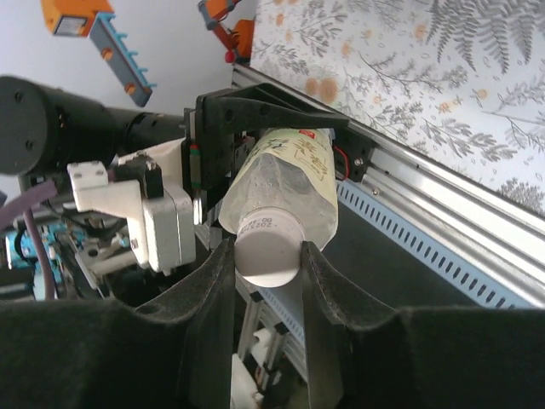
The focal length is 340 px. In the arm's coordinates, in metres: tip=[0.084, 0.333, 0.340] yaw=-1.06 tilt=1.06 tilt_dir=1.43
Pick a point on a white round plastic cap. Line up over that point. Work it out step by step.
White round plastic cap: at (271, 262)
Spot straight below the gripper: (270, 246)
Gap right in the image ~ 0.004 m
Gap up in the image ~ -0.005 m
Image right, in the arm's axes = (cos(yaw), sin(yaw)) = (cos(-1.06), sin(-1.06)) = (0.489, -0.872)
Image up, in the arm's axes = (-sin(yaw), cos(yaw)) = (0.872, 0.489)
Move = gap right * image right + gap up * image up = 0.004 * (0.489, -0.872) + (-0.005) * (0.872, 0.489) = (-0.002, -0.006) m
Target = tip + move = (0.084, 0.333) + (-0.002, -0.006) = (0.082, 0.327) m
Distance to move = sqrt((-0.002)**2 + (-0.006)**2) = 0.006 m
Already lined up (within 0.02 m)? 0.006 < 0.02, so yes
